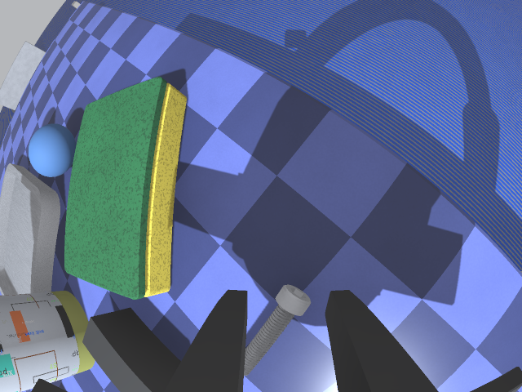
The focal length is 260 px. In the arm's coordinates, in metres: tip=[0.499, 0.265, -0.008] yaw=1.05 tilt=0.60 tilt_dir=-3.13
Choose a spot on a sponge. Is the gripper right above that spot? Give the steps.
Sponge: at (126, 190)
Where the gripper would land if lowered vertically: (291, 299)
Error right in the picture: about -0.071 m
Error up in the picture: about 0.039 m
Picture right, in the arm's axes = (cos(yaw), sin(yaw)) = (cos(1.05), sin(1.05)) = (0.498, 0.867)
Picture up, in the arm's axes = (-sin(yaw), cos(yaw)) = (-0.867, 0.498)
Move = error right * picture right + error up * picture up = -0.071 * (0.498, 0.867) + 0.039 * (-0.867, 0.498) = (-0.069, -0.042) m
New position = tip + move = (0.499, 0.265) + (-0.069, -0.042) = (0.430, 0.223) m
Distance to move = sqrt((-0.069)^2 + (-0.042)^2) = 0.081 m
Lined up (within 0.02 m)? 0.081 >= 0.02, so no
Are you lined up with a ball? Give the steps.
Ball: at (52, 150)
Where the gripper would land if lowered vertically: (291, 299)
Error right in the picture: about -0.157 m
Error up in the picture: about 0.069 m
Picture right, in the arm's axes = (cos(yaw), sin(yaw)) = (cos(1.05), sin(1.05)) = (0.498, 0.867)
Picture up, in the arm's axes = (-sin(yaw), cos(yaw)) = (-0.867, 0.498)
Move = error right * picture right + error up * picture up = -0.157 * (0.498, 0.867) + 0.069 * (-0.867, 0.498) = (-0.138, -0.102) m
New position = tip + move = (0.499, 0.265) + (-0.138, -0.102) = (0.361, 0.163) m
Distance to move = sqrt((-0.138)^2 + (-0.102)^2) = 0.172 m
Lined up (within 0.02 m)? 0.172 >= 0.02, so no
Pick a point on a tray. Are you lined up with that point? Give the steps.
Tray: at (23, 232)
Where the gripper would land if lowered vertically: (291, 299)
Error right in the picture: about -0.275 m
Error up in the picture: about 0.006 m
Picture right, in the arm's axes = (cos(yaw), sin(yaw)) = (cos(1.05), sin(1.05)) = (0.498, 0.867)
Picture up, in the arm's axes = (-sin(yaw), cos(yaw)) = (-0.867, 0.498)
Move = error right * picture right + error up * picture up = -0.275 * (0.498, 0.867) + 0.006 * (-0.867, 0.498) = (-0.142, -0.235) m
New position = tip + move = (0.499, 0.265) + (-0.142, -0.235) = (0.357, 0.030) m
Distance to move = sqrt((-0.142)^2 + (-0.235)^2) = 0.275 m
Lined up (within 0.02 m)? 0.275 >= 0.02, so no
